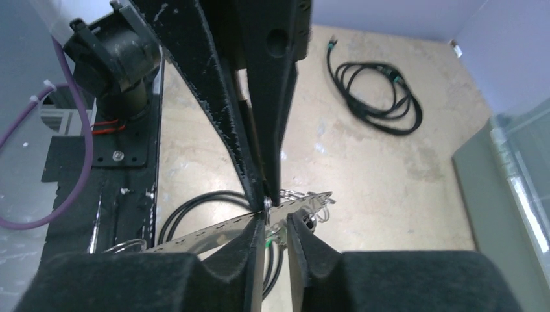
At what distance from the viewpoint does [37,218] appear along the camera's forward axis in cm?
31.7

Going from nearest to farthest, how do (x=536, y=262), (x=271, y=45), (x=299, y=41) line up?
(x=271, y=45), (x=299, y=41), (x=536, y=262)

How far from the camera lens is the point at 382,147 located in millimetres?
506

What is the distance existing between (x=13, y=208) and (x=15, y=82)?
189mm

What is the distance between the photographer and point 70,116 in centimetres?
38.2

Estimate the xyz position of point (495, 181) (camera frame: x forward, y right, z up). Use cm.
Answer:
(42.2, 32.7, -3.2)

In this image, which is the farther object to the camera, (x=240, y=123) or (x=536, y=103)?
(x=536, y=103)

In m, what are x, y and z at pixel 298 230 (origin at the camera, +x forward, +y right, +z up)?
(0.109, 0.007, -0.027)

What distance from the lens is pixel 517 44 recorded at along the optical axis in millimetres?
621

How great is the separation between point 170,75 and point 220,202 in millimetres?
237

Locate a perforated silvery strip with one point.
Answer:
(207, 233)

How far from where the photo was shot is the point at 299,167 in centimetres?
44.4

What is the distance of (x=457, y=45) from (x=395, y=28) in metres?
0.203

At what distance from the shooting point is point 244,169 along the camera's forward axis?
0.126 metres

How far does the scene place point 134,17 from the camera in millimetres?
306

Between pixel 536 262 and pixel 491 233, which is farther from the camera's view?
pixel 491 233

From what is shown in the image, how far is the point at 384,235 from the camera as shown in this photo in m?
0.423

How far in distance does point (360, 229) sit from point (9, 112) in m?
0.507
